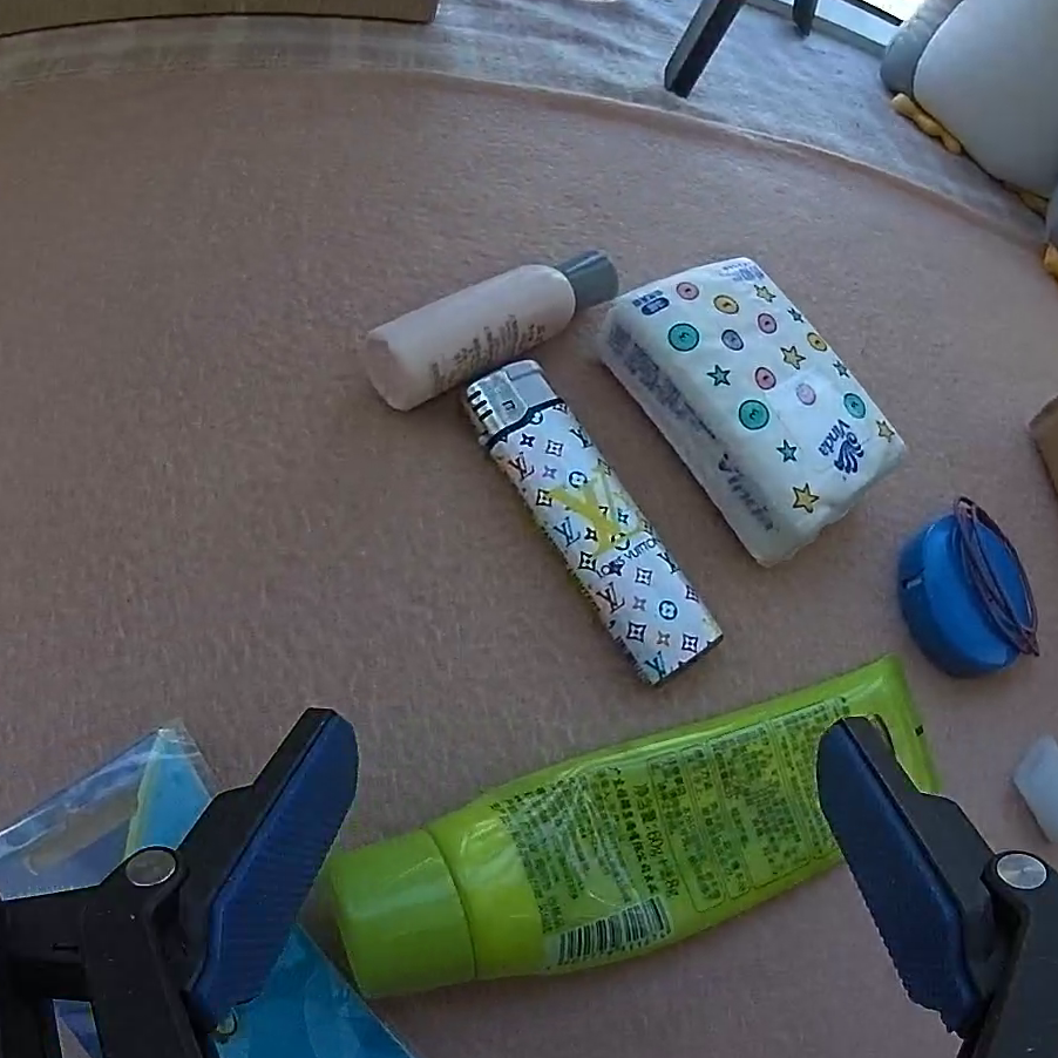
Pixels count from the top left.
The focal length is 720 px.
### Making a two-panel strip of the tissue pack and the blue packet at (305, 1001) arranged as they are in the photo, which panel goes on the left, the tissue pack or the blue packet at (305, 1001)?
The blue packet.

### Is a small rightward camera yaw a good way to centre the tissue pack?
Yes.

### If this image were projected onto a thin translucent screen, which side of the blue packet at (305, 1001) would the green tube seem to be on, right or left, to someone standing behind the screen?
Left.

### With image rows numbered from the top starting at zero, is the row number of the lighter larger than that of the blue packet at (305, 1001)?
No.

